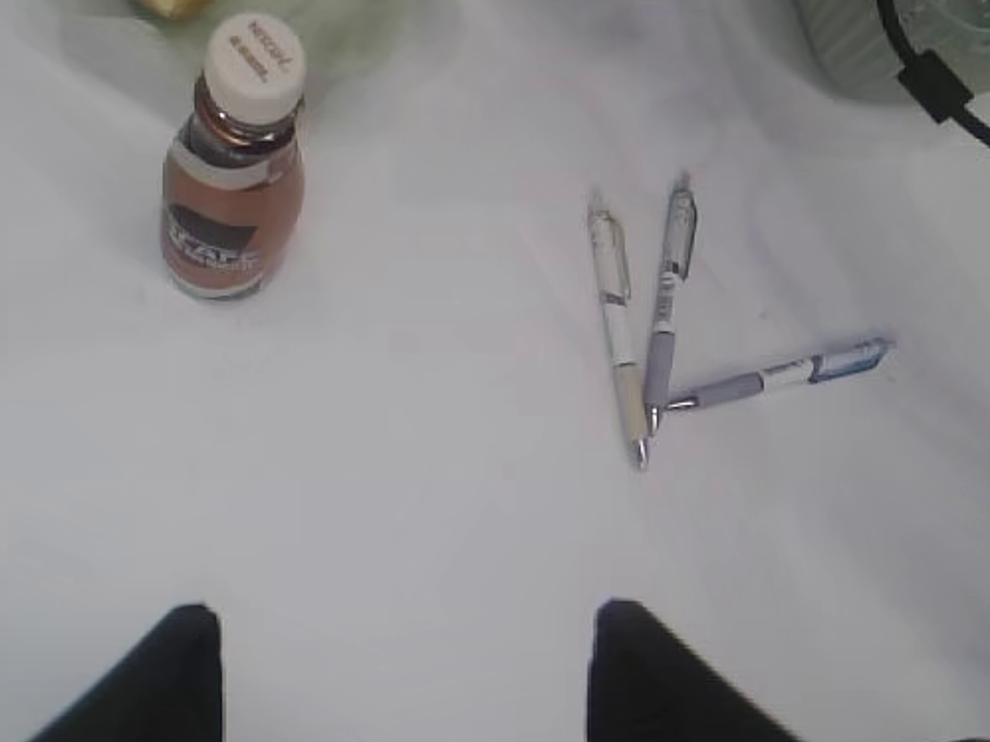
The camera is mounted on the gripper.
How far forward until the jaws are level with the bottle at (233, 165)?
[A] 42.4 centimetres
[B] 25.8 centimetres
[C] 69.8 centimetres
[B] 25.8 centimetres
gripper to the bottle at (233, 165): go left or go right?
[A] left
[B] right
[A] left
